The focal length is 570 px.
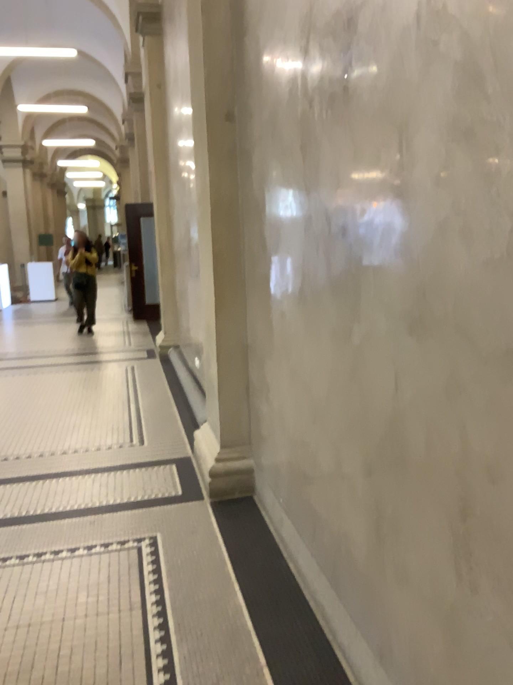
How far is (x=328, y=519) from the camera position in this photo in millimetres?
2131

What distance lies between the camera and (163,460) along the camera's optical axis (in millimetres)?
3988

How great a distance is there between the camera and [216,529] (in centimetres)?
302

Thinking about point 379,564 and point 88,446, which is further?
point 88,446

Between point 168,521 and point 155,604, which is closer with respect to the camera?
point 155,604

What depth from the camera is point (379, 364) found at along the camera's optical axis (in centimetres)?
161

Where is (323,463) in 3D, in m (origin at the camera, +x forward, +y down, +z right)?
(2.16, 0.46, 0.25)

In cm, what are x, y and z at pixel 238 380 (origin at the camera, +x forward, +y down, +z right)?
(332, 23, -11)

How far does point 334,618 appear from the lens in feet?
6.98

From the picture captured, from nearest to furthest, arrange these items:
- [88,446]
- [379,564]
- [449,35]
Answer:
1. [449,35]
2. [379,564]
3. [88,446]

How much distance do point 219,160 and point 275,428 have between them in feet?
5.08

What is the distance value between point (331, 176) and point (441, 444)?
3.15 ft

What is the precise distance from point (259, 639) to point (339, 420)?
3.09ft

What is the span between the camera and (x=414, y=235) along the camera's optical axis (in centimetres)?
137

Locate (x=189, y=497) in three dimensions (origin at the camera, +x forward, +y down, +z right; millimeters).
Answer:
(3410, 933, -403)

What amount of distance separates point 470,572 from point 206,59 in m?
3.02

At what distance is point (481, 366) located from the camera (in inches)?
45.1

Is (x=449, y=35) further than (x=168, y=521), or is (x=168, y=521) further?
(x=168, y=521)

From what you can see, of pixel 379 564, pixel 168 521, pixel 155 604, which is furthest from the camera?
pixel 168 521

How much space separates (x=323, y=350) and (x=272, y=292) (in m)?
0.67

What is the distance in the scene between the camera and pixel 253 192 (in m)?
2.85

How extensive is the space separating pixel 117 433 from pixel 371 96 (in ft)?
11.9

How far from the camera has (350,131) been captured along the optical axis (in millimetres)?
1685
